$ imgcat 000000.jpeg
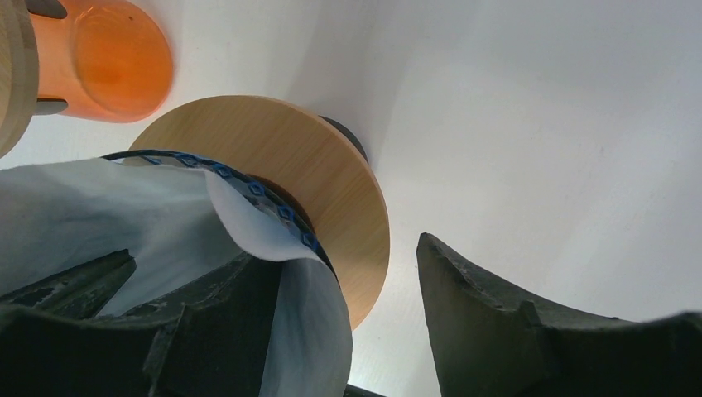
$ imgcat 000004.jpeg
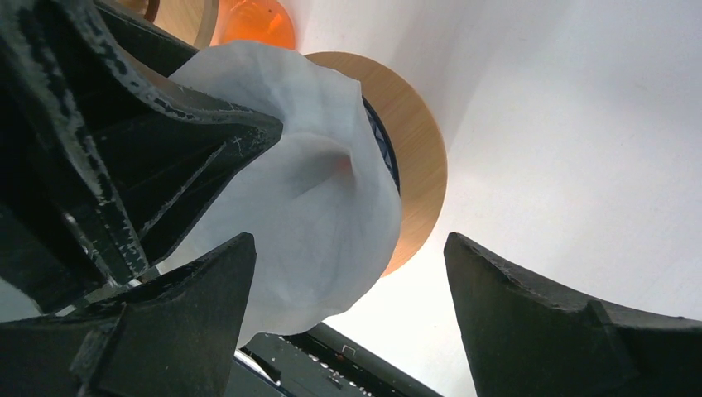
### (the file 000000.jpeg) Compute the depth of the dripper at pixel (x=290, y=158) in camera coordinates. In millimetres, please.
141 millimetres.

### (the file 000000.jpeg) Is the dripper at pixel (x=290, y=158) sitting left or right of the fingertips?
Left.

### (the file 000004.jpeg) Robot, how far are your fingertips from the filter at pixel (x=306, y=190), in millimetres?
40 millimetres.

